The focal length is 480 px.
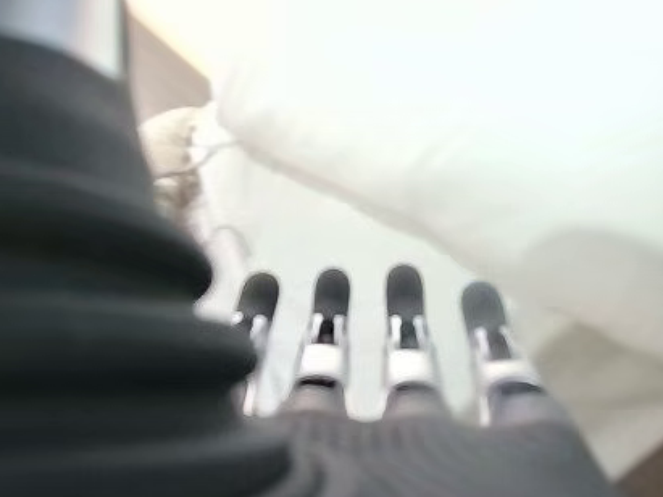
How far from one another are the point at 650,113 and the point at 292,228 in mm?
467

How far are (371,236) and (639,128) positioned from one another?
283 mm

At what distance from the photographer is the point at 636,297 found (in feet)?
0.943

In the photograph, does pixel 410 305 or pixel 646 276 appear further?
pixel 646 276

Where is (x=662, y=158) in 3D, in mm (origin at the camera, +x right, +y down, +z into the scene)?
(197, -53, 293)

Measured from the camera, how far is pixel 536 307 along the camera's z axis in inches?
13.68

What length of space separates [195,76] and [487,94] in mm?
2794

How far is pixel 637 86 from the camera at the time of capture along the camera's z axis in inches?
12.49

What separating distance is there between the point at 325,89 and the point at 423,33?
0.147 m

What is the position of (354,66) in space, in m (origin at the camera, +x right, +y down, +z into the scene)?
(0.026, -0.211, 0.580)

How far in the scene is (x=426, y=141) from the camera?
1.421ft

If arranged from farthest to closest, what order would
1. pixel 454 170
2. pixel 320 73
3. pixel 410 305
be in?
pixel 320 73, pixel 454 170, pixel 410 305

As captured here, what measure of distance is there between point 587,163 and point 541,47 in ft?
0.384

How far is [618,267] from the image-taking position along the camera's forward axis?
0.295 meters

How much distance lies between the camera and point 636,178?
29.9cm

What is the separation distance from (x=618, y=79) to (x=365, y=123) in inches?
9.56

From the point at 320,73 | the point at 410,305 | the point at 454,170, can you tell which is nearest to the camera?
the point at 410,305

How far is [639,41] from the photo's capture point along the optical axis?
12.93 inches

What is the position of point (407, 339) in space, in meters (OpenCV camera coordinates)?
(0.022, 0.027, 0.141)

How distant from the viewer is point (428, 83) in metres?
0.464

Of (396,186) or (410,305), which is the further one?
(396,186)

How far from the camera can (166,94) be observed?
9.266 feet

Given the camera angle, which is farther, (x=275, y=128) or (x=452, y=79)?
(x=275, y=128)
